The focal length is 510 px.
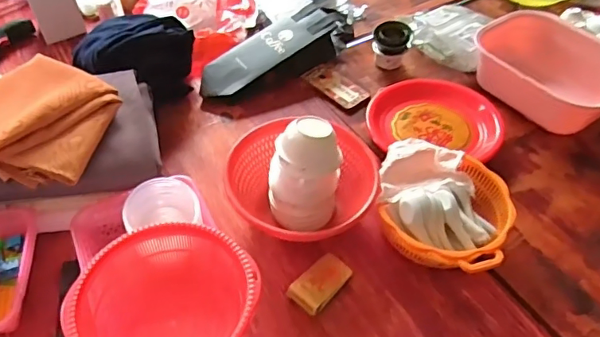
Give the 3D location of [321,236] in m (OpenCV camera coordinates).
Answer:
(0.034, 0.109, 0.834)

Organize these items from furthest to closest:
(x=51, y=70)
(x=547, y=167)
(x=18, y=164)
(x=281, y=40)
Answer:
1. (x=281, y=40)
2. (x=547, y=167)
3. (x=51, y=70)
4. (x=18, y=164)

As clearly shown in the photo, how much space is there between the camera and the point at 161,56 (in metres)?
1.04

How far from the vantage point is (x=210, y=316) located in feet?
2.31

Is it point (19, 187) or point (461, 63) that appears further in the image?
point (461, 63)

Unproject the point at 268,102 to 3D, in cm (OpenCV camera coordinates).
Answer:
(-6.9, -14.4, 111.1)

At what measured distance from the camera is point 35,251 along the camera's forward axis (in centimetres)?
81.2

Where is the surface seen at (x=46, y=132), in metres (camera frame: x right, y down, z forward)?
(-0.409, -0.059, 0.798)

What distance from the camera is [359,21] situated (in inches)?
51.40

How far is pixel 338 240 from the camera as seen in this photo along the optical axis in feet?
2.92

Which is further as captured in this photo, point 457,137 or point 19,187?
point 457,137

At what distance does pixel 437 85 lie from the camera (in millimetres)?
1037

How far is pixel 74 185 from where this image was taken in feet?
2.66

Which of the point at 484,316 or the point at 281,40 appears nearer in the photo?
the point at 484,316

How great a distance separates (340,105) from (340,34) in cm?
22.3

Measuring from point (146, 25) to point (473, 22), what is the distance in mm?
750

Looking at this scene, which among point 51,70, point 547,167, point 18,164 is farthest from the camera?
point 547,167

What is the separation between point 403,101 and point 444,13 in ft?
1.03

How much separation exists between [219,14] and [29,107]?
544 millimetres

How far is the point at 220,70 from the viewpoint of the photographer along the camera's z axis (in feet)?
3.67

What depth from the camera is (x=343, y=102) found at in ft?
3.65

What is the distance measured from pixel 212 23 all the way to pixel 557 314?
915 millimetres

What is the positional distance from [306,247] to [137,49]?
1.693 ft
